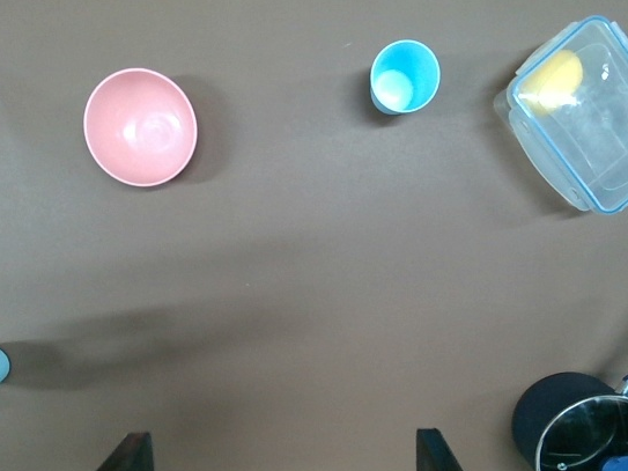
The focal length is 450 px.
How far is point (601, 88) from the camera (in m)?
0.52
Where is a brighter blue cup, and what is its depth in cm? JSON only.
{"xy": [404, 73], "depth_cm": 56.1}
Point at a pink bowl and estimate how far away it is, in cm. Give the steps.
Location: (140, 117)
Edges: (98, 85), (182, 169)
Size in the image = sqrt((182 - 98)^2 + (169 - 85)^2) = 119 px
True size: about 13.6 cm
Depth = focal length * true size / size in the image = 450 * 13.6 / 119 = 51.4 cm
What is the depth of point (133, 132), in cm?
56.7
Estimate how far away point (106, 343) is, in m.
0.63
